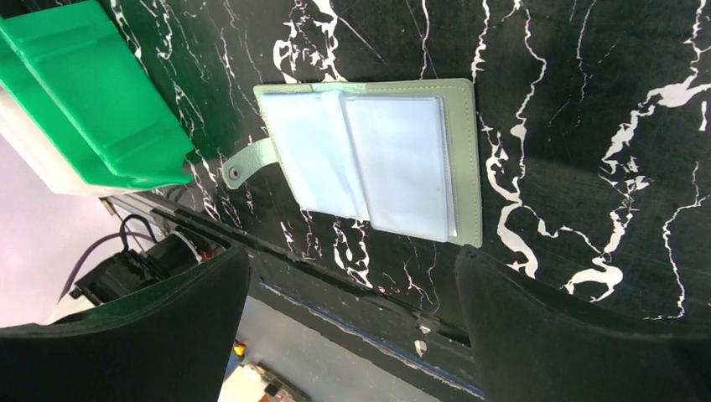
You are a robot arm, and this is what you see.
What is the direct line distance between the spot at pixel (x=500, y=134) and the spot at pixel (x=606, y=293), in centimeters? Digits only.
10.7
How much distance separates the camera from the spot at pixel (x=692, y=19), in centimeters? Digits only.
11.7
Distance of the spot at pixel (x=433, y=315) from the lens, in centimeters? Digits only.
30.8
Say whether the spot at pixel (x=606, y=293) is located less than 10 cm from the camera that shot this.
No
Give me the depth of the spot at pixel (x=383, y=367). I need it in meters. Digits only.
0.420
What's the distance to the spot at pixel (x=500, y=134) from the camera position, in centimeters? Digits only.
17.7
